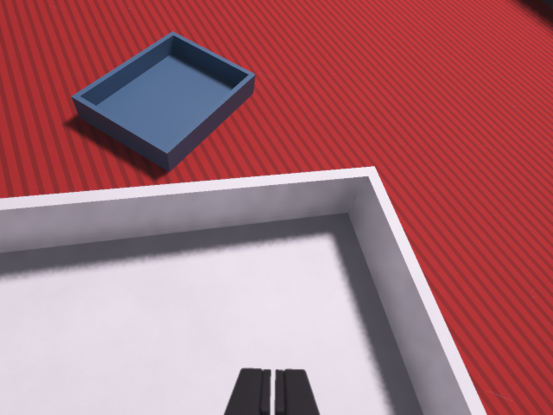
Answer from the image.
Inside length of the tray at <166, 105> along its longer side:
10.4 cm
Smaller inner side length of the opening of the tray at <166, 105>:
8.0 cm
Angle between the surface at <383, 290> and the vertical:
0°
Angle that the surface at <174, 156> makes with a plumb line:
0°
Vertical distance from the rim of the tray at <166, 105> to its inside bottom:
1.6 cm
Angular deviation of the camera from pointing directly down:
35°
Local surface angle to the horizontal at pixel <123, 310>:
0°
